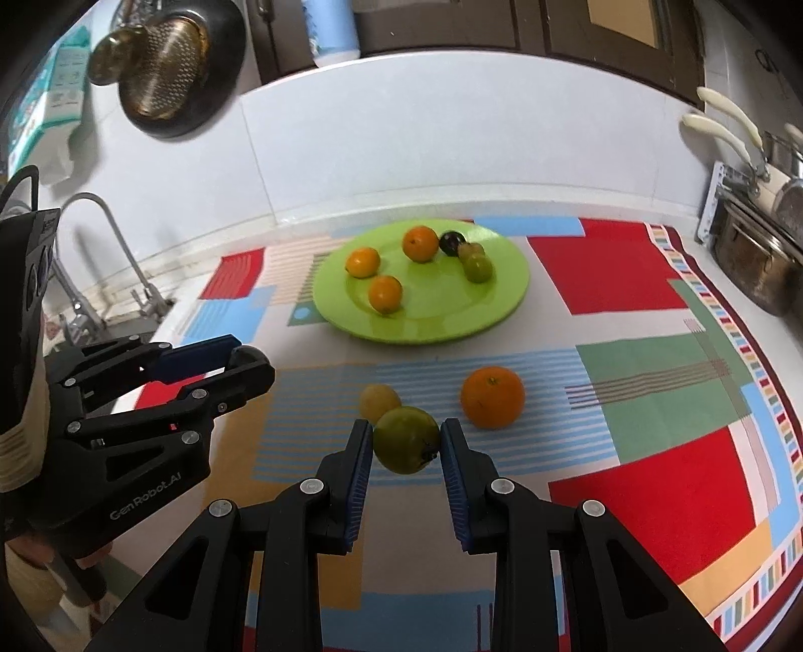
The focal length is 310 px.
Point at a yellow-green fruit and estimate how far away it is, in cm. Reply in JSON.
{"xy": [377, 399], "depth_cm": 19.7}
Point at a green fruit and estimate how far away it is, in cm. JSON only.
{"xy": [405, 433], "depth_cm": 11.1}
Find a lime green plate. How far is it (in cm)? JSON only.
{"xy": [444, 306], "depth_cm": 28.0}
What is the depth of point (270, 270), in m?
0.381
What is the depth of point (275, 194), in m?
0.365
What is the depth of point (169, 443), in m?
0.077
